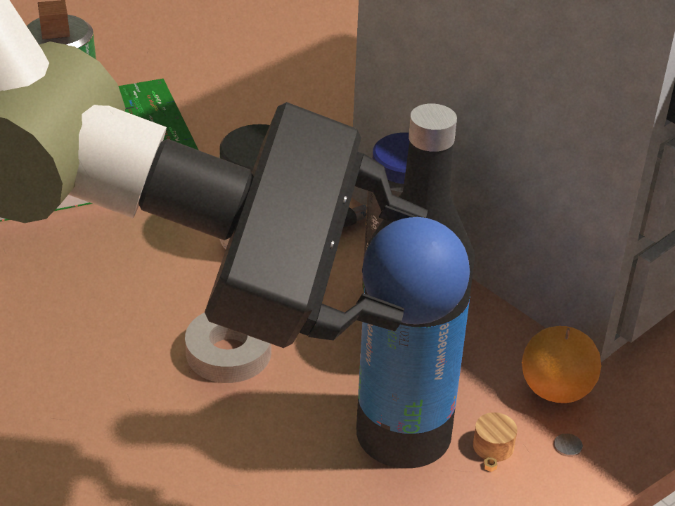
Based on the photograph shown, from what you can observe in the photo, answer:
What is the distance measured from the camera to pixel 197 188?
753mm

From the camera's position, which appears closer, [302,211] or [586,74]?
[302,211]

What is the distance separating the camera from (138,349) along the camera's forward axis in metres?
1.088

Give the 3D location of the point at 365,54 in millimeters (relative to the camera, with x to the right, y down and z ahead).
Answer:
(25, -176, 1145)

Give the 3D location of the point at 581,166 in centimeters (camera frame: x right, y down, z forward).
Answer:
(19.0, -6.8, 100.7)

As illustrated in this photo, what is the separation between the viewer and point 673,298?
43.49 inches

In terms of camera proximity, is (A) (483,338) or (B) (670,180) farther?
(A) (483,338)

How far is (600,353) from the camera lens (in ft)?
3.557

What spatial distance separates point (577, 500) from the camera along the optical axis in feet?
3.211

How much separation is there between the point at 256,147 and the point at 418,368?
299 millimetres

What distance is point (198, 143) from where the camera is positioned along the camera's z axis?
1.318 meters

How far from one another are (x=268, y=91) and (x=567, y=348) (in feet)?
1.697

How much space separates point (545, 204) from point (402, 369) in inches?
8.50

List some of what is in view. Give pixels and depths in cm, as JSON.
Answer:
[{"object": "ball", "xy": [417, 268], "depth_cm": 75.9}]

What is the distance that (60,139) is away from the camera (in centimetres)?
72.4

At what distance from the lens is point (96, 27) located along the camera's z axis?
4.883 feet

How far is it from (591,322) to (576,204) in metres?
0.110

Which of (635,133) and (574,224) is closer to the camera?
(635,133)
